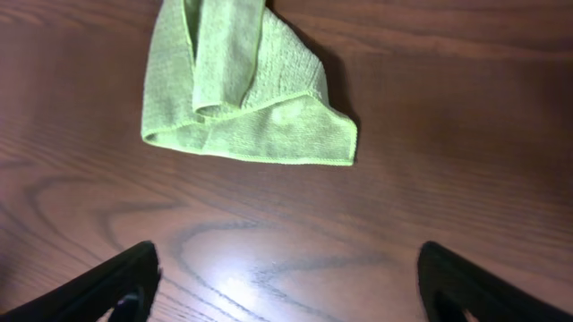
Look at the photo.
You're looking through the wrist camera. How would you move to aim straight at the cloth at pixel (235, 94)? Use inches. Positive means right and down.
(-1.8, -0.6)
how far ahead of the gripper tips is the cloth along its axis
Use inches.
7.6
